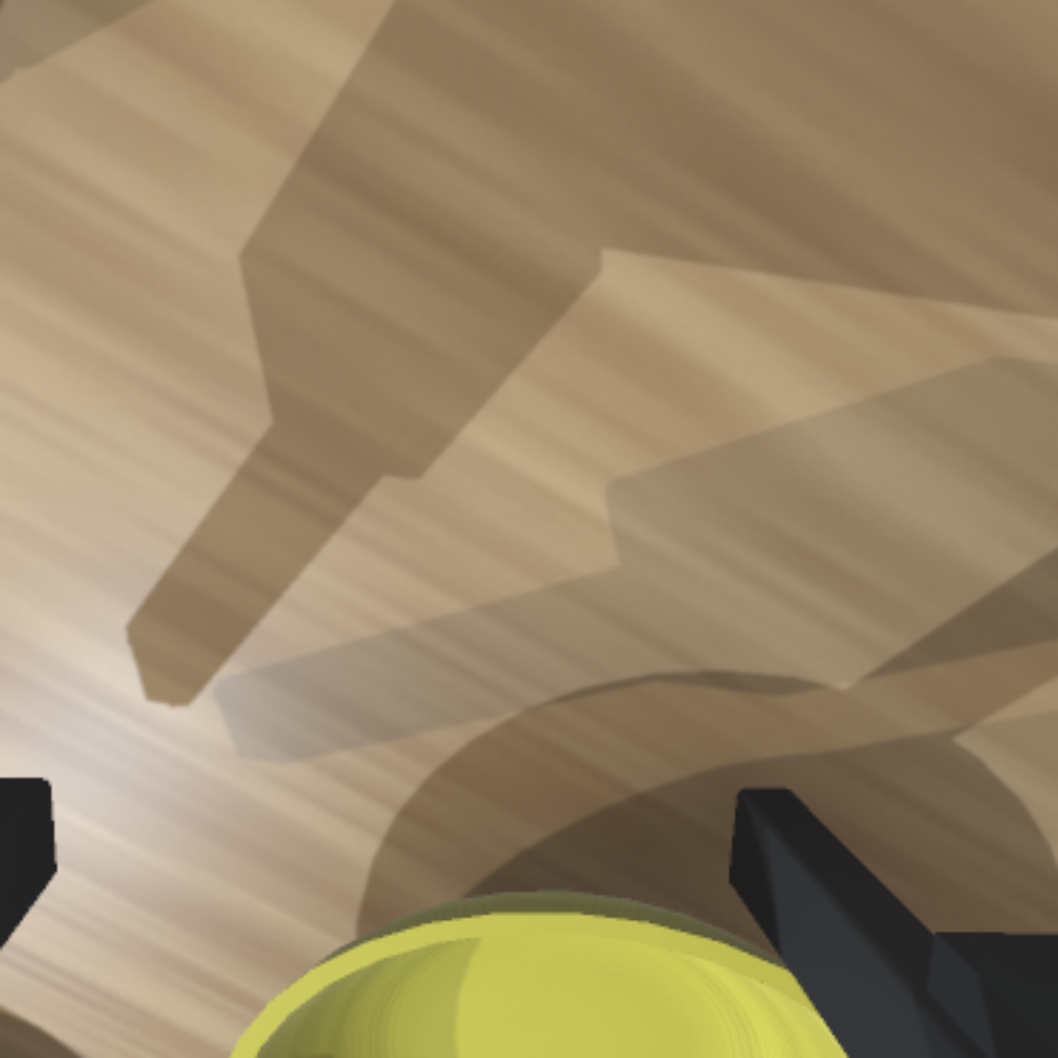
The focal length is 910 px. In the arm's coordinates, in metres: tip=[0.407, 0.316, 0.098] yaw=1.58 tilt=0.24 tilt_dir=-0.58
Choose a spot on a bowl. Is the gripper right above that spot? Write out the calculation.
Bowl: at (547, 1053)
Going straight down, the gripper lands at: (405, 775)
Error right in the image ≈ 0.024 m
Error up in the image ≈ -0.046 m
Image right, in the arm's axes = (cos(yaw), sin(yaw)) = (cos(1.58), sin(1.58)) = (-0.009, 1.000)
Image up, in the arm's axes = (-sin(yaw), cos(yaw)) = (-1.000, -0.009)
Move = error right × image right + error up × image up = 0.024 × (-0.009, 1.000) + (-0.046) × (-1.000, -0.009) = (0.046, 0.024) m
Goal = tip + move = (0.407, 0.316) + (0.046, 0.024) = (0.453, 0.340) m
Distance to move = √(0.046² + 0.024²) = 0.052 m
Lined up (within 0.02 m)? 0.052 ≥ 0.02, so no
